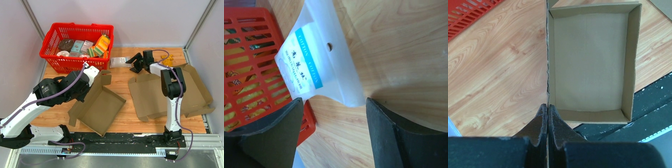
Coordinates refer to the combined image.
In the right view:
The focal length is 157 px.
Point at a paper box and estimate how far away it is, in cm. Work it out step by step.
Location: (591, 61)
Endpoints: (548, 61), (634, 62)
Size in the image = √((634 − 548)² + (62 − 61)²) = 86 px
Physical size ≈ 20.1 cm
Distance = focal length × physical size ÷ size in the image = 157 × 20.1 ÷ 86 = 36.7 cm
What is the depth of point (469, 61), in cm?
48.1
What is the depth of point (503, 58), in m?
0.461
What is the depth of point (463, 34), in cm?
47.3
